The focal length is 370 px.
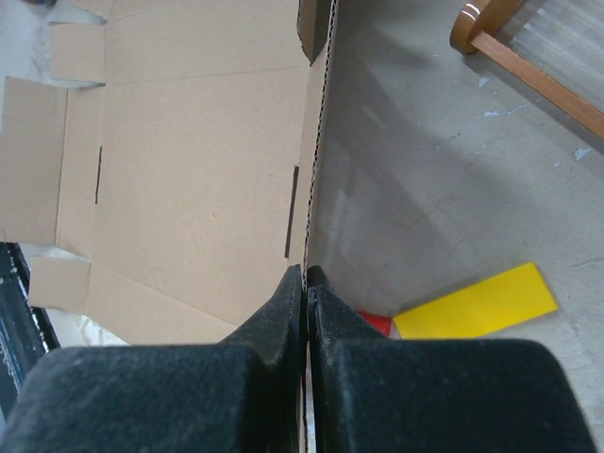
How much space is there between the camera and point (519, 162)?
22.0 cm

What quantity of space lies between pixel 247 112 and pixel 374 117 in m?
0.100

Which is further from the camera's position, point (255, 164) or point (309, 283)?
point (255, 164)

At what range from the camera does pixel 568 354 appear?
0.205 metres

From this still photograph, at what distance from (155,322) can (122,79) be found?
9.24 inches

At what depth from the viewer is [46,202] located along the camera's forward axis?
385mm

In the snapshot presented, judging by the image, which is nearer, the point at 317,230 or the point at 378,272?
the point at 378,272

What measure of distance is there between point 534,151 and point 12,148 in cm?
44.3

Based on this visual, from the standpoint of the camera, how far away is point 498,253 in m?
0.223

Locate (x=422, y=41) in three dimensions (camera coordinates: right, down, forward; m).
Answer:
(0.077, -0.128, 0.249)

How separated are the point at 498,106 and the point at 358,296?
5.99 inches

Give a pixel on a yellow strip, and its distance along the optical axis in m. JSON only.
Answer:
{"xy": [477, 303], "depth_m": 0.214}

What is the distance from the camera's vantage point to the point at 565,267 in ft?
0.681

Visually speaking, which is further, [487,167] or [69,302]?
[69,302]

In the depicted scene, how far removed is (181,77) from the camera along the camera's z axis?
324mm

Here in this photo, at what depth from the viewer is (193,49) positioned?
0.318m

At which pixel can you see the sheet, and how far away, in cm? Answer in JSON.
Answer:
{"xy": [189, 169], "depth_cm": 31.8}

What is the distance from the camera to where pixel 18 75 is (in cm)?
47.8

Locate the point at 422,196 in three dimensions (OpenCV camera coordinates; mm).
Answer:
(75, -23, 244)
